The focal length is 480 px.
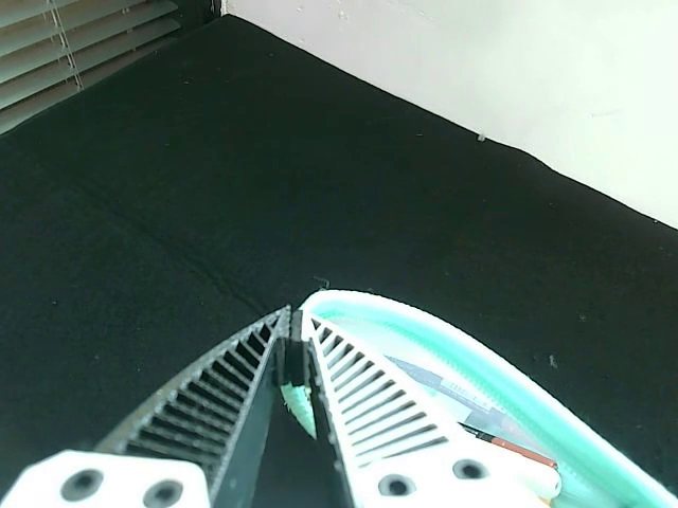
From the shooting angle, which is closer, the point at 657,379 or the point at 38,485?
the point at 38,485

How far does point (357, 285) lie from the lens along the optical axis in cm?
42.1

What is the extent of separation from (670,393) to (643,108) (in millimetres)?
262

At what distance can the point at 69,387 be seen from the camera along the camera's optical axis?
0.349 metres

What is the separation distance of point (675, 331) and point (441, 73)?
1.165 ft

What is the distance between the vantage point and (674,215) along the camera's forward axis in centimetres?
50.5

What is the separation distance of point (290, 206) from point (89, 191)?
184 mm

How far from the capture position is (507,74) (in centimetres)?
51.6

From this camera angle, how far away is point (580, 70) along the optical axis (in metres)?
0.470

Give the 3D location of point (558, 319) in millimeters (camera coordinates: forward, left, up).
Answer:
(426, -203, -64)

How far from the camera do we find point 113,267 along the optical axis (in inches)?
15.92

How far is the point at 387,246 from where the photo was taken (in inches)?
17.59

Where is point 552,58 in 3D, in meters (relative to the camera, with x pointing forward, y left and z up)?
(0.478, -0.222, 0.186)

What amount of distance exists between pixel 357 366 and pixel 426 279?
336 millimetres

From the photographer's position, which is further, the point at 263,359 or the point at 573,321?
the point at 573,321

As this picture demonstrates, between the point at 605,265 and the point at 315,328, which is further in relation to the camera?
the point at 605,265

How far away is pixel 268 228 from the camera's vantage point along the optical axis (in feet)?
1.457

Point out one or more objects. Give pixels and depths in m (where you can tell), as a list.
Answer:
- black tabletop (212, 160): 0.480 m
- pouch (424, 328)
